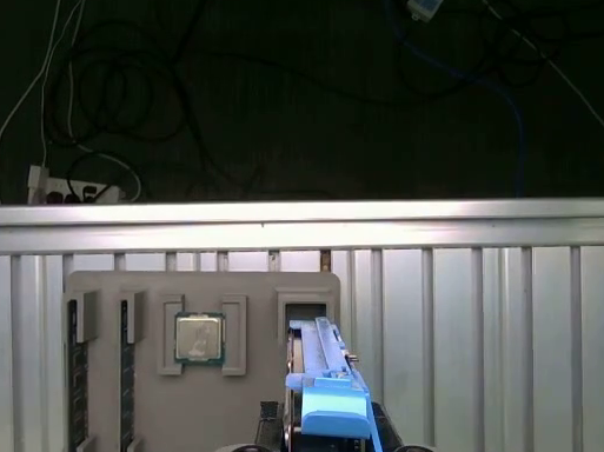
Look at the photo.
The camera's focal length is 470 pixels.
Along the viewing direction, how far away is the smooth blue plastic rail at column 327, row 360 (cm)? 16 cm.
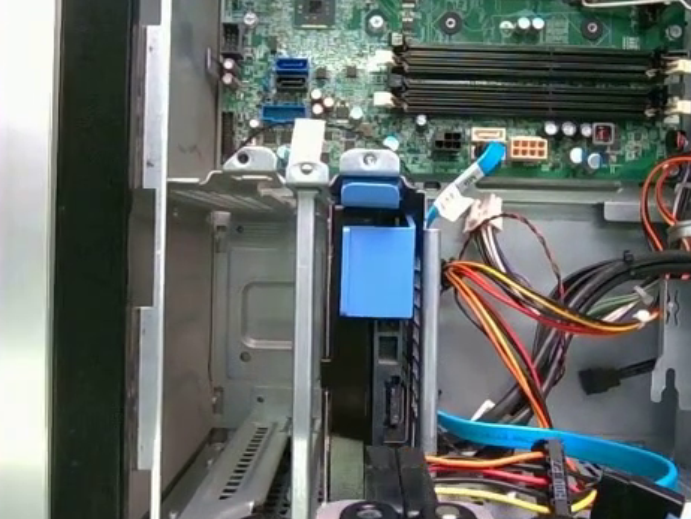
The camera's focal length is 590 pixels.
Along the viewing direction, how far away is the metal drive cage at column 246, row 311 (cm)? 33 cm.
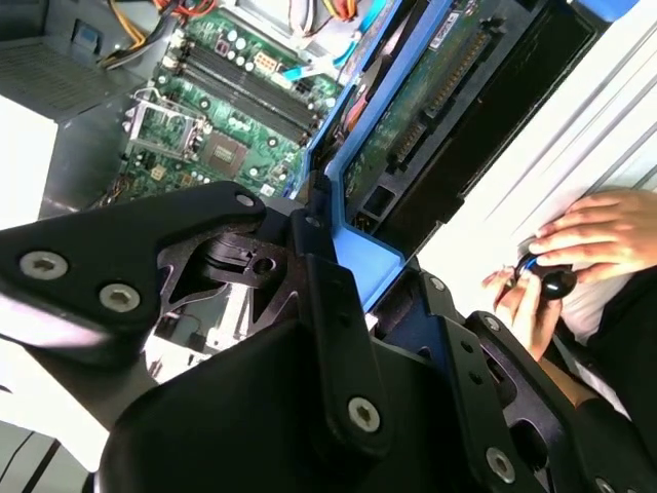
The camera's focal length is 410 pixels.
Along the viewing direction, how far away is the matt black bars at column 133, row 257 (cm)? 7 cm.
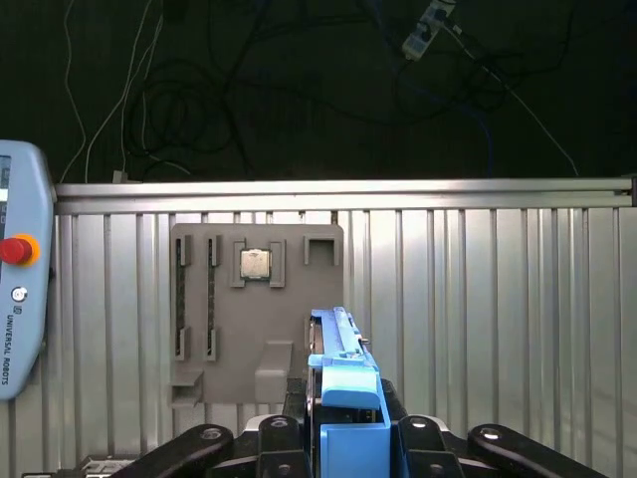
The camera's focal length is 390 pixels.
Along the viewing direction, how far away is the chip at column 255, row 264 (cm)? 46 cm.
